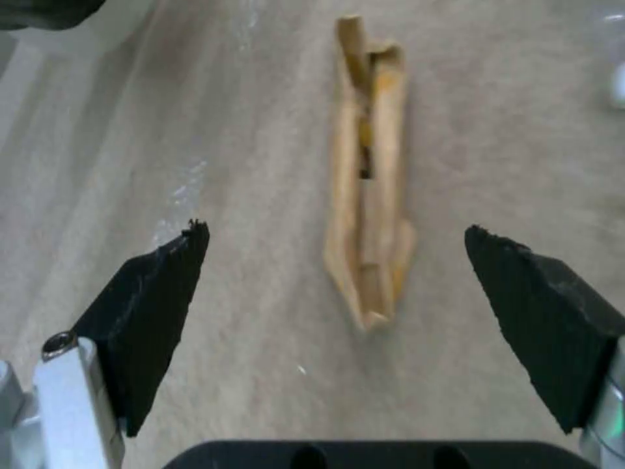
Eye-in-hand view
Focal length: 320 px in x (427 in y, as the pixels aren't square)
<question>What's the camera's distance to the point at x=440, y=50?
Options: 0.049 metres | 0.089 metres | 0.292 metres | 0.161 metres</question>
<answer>0.292 metres</answer>
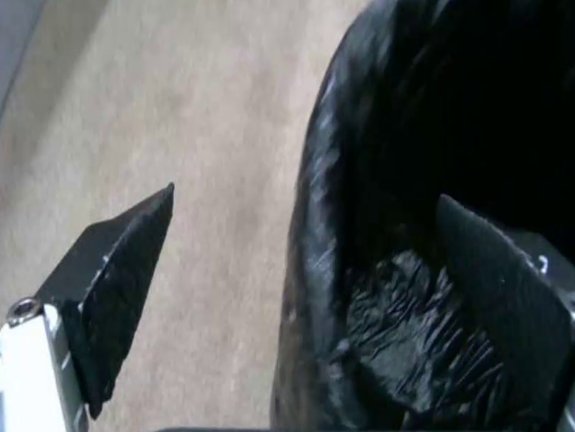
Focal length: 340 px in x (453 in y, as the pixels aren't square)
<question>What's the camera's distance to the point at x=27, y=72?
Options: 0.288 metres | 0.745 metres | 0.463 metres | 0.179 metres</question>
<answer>0.463 metres</answer>
